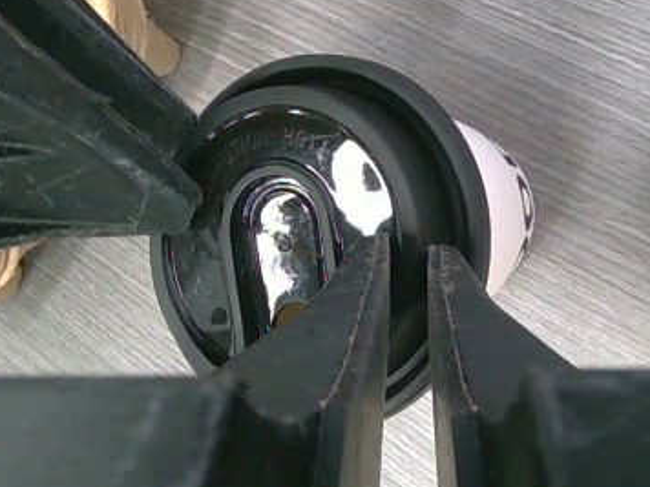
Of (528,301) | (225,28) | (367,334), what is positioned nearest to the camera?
(367,334)

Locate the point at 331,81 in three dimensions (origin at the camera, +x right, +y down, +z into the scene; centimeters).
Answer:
(0.2, -3.8, 16.8)

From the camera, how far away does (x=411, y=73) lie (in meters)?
0.272

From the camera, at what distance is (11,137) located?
0.138 metres

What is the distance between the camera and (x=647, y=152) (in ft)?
0.761

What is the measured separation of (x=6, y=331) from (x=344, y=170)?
303 millimetres

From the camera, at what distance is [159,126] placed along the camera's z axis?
0.174m

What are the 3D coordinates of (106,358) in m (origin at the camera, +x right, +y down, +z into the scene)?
(-0.104, 0.054, 0.367)

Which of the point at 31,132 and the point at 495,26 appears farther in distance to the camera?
the point at 495,26

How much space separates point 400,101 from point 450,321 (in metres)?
0.072

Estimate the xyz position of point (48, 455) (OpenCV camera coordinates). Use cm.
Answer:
(-1.2, 0.9, 3.5)

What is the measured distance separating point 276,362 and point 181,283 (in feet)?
0.326

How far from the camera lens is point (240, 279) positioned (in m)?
0.168

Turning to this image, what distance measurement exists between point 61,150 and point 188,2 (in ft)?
0.661

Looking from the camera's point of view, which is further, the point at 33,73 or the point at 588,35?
the point at 588,35

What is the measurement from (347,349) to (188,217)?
8.4cm

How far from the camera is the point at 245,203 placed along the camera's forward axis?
0.552 feet

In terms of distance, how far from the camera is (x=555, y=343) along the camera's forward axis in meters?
0.256

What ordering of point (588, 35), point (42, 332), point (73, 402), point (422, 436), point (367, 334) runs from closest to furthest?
point (73, 402) < point (367, 334) < point (588, 35) < point (422, 436) < point (42, 332)

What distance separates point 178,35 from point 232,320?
0.198 metres

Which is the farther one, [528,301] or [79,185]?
[528,301]

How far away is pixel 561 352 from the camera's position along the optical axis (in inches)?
10.03

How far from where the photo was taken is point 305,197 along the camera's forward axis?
0.529 feet
